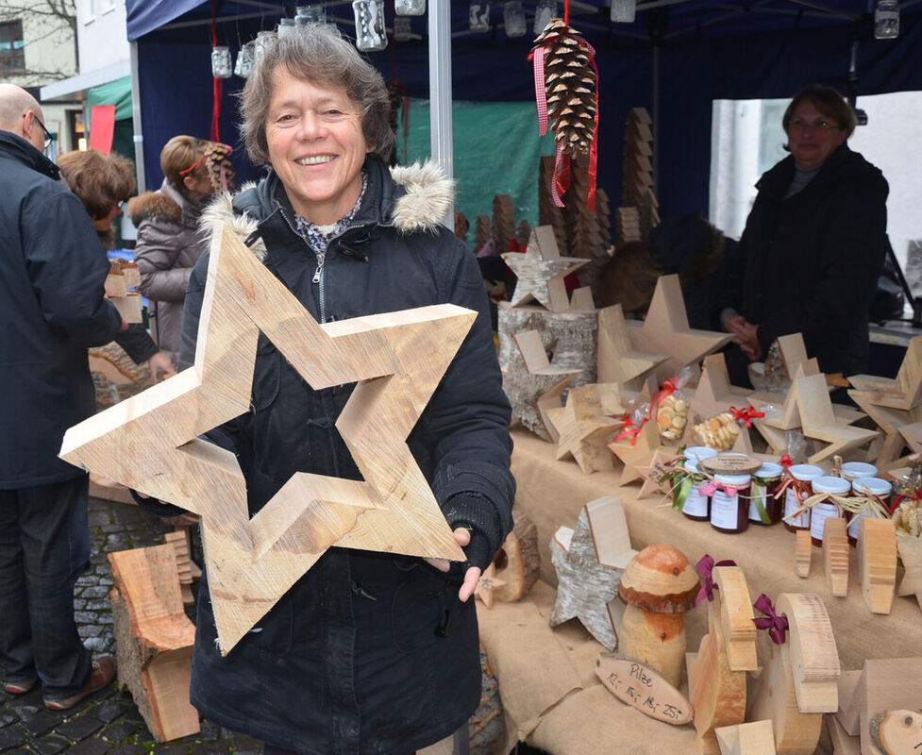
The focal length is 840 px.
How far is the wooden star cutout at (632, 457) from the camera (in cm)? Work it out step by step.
Edges: (653, 421), (620, 485)
Actual size: about 20.0 cm
Size in pixels = sqrt((653 - 620)^2 + (485 - 421)^2) = 72 px
Depth = focal length * actual size / size in pixels = 840 * 20.0 / 72 = 233.3 cm
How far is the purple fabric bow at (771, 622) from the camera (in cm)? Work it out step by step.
Edges: (754, 603), (786, 639)
Actual size: about 9.2 cm
Size in pixels = sqrt((786 - 754)^2 + (639 - 603)^2) = 48 px
Depth = focal length * actual size / size in pixels = 840 * 9.2 / 48 = 161.0 cm
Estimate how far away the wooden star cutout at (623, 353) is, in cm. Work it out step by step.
Edges: (619, 305), (619, 385)
Actual size: about 26.6 cm
Size in pixels = 385 - 305 = 80 px
Depth = focal length * actual size / size in pixels = 840 * 26.6 / 80 = 279.3 cm
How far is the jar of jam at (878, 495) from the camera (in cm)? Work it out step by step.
Edges: (861, 477), (855, 542)
Actual size: about 14.4 cm
Size in pixels = sqrt((861 - 855)^2 + (542 - 477)^2) = 65 px
Depth = focal length * actual size / size in pixels = 840 * 14.4 / 65 = 186.1 cm
